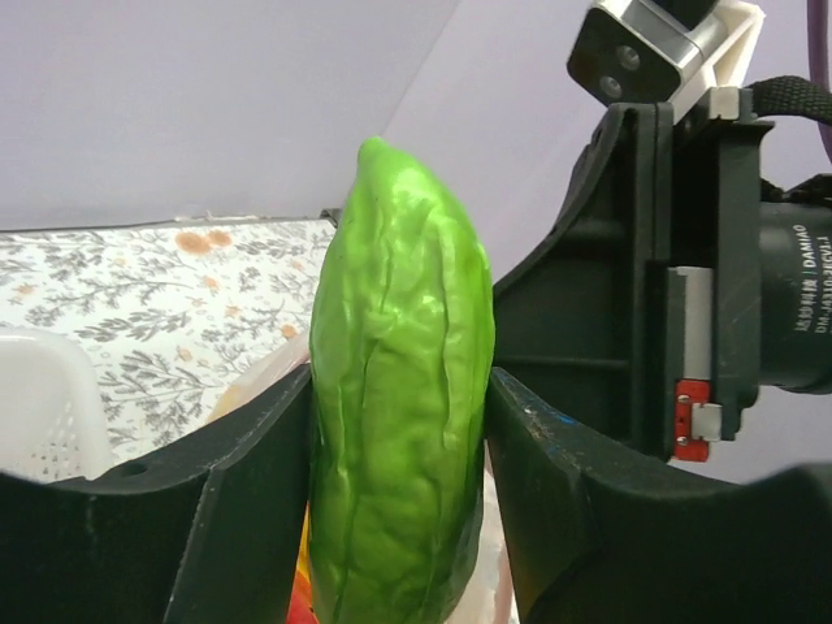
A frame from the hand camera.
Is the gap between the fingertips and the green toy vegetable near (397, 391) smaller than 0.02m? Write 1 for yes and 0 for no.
0
